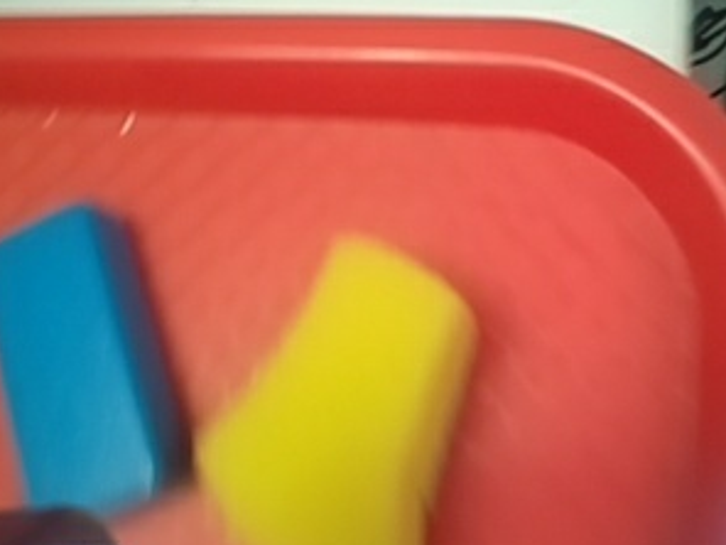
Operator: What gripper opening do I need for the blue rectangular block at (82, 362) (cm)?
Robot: Approximately 3.2 centimeters.
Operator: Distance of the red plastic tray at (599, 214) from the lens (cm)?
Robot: Approximately 16.2 centimeters.
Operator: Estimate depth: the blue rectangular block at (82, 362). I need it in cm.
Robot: Approximately 15.9 centimeters.
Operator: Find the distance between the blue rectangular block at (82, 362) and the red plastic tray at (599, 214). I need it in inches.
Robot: Approximately 4.2 inches.
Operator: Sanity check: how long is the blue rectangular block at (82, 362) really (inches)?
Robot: Approximately 2.5 inches.
